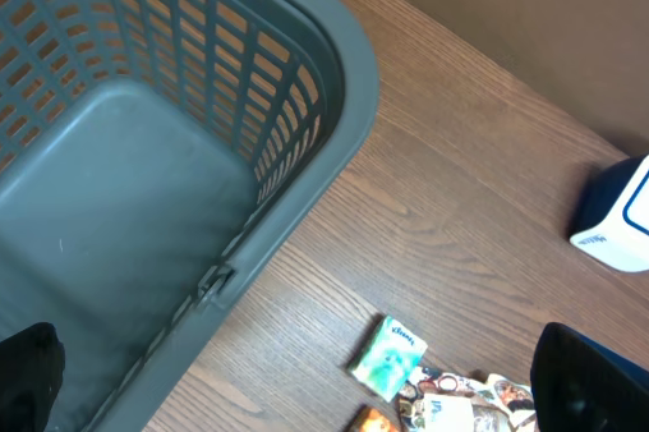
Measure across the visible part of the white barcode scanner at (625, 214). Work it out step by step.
Actual span ≈ 13.5 cm
Endpoints: (625, 160), (625, 271)
Span in the image = 271 - 160 = 111 px
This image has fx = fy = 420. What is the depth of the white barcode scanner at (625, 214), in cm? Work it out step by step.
Distance = focal length × actual span / span in the image = 420 × 13.5 / 111 = 51.1 cm
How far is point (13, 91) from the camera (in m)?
0.38
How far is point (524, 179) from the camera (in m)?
0.54
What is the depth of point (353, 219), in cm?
50.1
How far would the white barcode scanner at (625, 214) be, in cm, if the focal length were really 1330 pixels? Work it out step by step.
Distance = focal length × actual span / span in the image = 1330 × 13.5 / 111 = 161.8 cm
